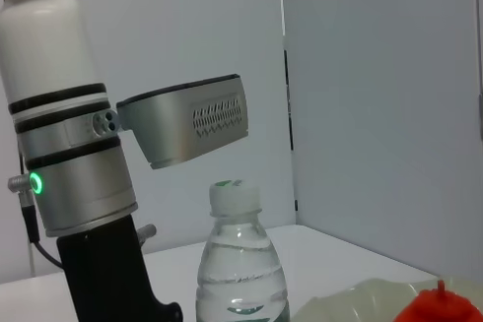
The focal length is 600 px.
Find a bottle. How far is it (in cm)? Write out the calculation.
Location: (241, 294)
Endpoints: (201, 261), (279, 261)
Size in pixels = 279 - 201 = 78 px
Actual size ~ 5.0 cm
Distance from the camera = focal length * actual size / size in pixels = 600 * 5.0 / 78 = 38.5 cm
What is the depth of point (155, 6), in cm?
87.4
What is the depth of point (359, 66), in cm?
79.7
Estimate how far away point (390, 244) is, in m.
0.775
